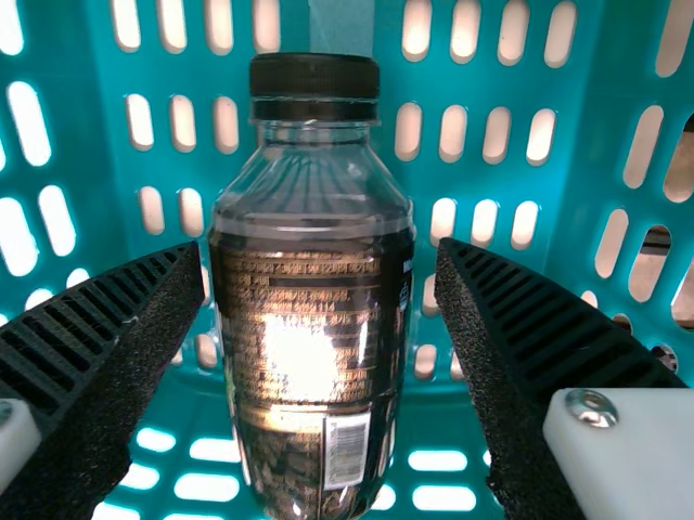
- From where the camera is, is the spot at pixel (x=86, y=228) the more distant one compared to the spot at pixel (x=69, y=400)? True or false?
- True
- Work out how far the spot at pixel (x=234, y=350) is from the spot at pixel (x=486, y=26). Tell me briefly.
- Somewhere around 15 centimetres.
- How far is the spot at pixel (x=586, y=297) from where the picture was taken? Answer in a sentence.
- Its depth is about 17 centimetres.
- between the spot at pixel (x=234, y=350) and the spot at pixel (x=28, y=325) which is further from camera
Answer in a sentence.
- That's the spot at pixel (x=234, y=350).
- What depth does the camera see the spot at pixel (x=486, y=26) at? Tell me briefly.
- Close to 16 centimetres.
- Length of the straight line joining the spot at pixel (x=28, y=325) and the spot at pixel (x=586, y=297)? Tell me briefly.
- About 18 centimetres apart.
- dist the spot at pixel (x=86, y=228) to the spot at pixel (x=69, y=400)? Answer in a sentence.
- I'd say 12 centimetres.
